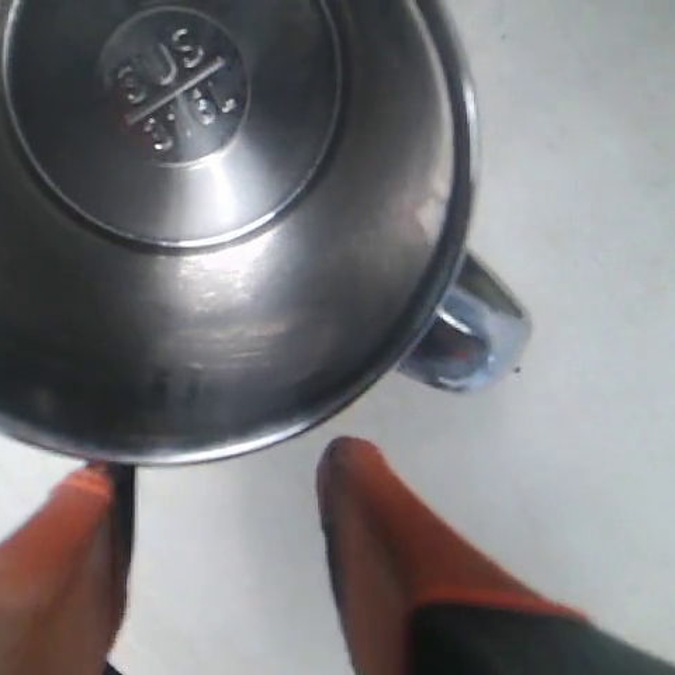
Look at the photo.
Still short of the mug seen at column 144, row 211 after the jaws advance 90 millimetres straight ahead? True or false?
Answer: False.
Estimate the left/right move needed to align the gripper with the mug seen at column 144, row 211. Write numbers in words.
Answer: Left: twenty-two millimetres.
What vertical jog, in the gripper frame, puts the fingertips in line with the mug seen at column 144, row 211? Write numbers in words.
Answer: Up: thirty-six millimetres.
